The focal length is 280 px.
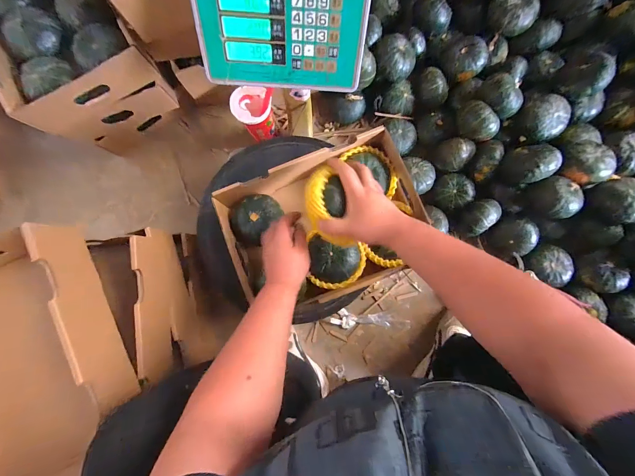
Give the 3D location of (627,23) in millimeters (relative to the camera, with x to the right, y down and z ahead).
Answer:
(653, -452, 587)

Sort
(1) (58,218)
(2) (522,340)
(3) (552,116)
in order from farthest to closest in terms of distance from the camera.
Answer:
(1) (58,218) > (3) (552,116) > (2) (522,340)

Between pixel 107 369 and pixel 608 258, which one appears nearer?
pixel 107 369

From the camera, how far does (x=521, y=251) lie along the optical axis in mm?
619

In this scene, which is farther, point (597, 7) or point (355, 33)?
point (597, 7)

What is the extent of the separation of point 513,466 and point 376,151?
0.481 meters

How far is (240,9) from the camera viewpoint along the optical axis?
0.386 meters

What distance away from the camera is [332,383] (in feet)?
2.199

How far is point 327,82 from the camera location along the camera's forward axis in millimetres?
454

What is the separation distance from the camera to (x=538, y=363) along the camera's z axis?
243mm

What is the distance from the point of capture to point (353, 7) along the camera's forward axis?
0.382 m

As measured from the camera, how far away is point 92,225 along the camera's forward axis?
32.71 inches

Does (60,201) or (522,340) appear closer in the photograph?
(522,340)

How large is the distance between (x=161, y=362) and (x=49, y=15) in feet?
2.295

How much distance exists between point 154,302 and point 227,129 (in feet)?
1.673

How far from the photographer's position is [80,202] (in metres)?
0.819

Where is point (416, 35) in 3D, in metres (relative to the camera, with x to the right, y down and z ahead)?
(0.230, -0.470, 0.647)

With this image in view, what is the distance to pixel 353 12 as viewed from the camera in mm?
386

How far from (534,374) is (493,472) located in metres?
0.125

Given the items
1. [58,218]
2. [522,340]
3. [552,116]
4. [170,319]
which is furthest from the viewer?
[58,218]

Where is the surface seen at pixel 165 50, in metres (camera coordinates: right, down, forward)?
(-0.307, -0.380, 0.567)

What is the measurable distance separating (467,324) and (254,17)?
0.484m

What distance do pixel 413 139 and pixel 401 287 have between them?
35.4cm
